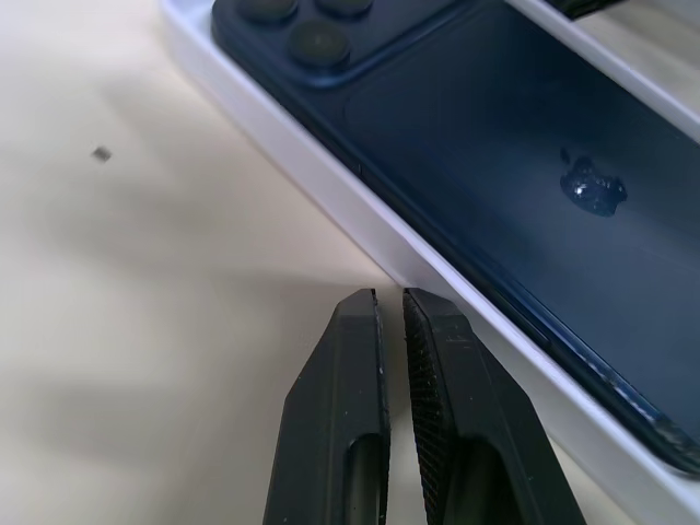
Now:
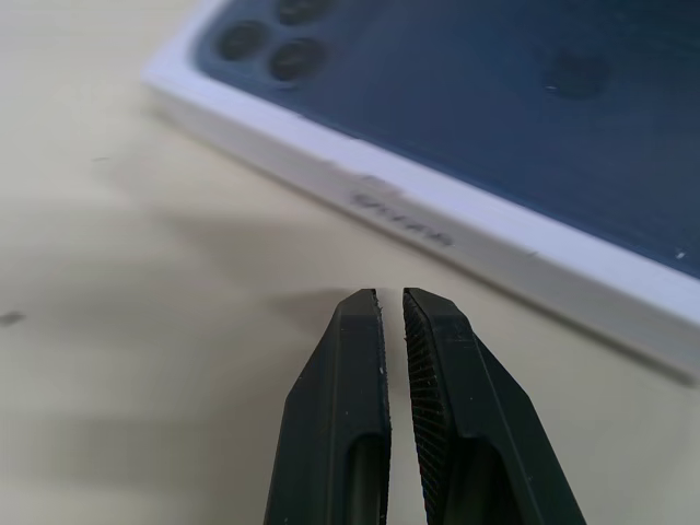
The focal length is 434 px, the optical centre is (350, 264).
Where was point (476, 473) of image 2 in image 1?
on the gripper
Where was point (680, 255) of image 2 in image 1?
out of view
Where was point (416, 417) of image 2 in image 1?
on the gripper
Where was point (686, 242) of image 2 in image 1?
out of view
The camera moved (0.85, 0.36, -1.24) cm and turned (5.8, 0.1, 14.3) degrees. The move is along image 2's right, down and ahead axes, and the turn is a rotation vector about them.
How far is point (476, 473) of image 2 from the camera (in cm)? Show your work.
Match in image 1: it moves with the camera, so can't triangulate
Depth by eye ≈ 6.1 cm
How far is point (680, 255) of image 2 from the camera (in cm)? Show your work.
Match in image 1: out of view, so can't triangulate
Depth by eye ≈ 8.0 cm
